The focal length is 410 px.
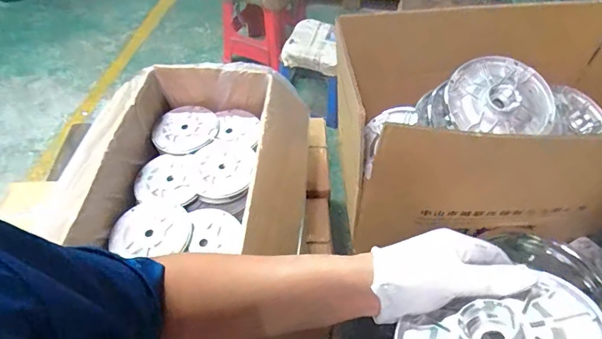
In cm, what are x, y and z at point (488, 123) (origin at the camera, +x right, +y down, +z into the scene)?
(24.1, -6.0, 52.8)

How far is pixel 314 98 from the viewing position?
1991mm

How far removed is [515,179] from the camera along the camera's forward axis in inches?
22.00

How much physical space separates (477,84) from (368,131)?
17.9cm

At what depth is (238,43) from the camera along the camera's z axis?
1.94 meters

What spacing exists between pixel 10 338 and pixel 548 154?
55.4cm

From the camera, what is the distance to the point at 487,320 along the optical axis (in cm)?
30.3

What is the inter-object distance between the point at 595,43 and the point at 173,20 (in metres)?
2.03

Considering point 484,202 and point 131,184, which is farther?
point 131,184

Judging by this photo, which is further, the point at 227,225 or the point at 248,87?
the point at 248,87

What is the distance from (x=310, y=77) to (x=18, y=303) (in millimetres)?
1829

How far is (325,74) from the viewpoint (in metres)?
1.63

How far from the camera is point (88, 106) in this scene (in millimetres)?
1804

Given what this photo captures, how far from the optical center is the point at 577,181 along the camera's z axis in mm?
557

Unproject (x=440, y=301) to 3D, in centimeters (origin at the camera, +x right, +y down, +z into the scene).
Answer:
(11.1, 10.5, 32.7)

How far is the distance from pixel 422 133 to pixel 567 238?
41.6cm

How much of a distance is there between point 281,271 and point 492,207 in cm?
39.5

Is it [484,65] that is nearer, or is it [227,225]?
[484,65]

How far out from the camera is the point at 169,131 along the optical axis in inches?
33.80

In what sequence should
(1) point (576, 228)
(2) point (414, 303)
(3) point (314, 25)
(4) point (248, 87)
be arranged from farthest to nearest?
(3) point (314, 25)
(4) point (248, 87)
(1) point (576, 228)
(2) point (414, 303)

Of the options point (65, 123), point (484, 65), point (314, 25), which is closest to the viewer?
point (484, 65)

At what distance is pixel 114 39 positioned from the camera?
7.271 feet

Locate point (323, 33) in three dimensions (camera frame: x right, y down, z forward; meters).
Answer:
(0.092, -0.545, 1.643)
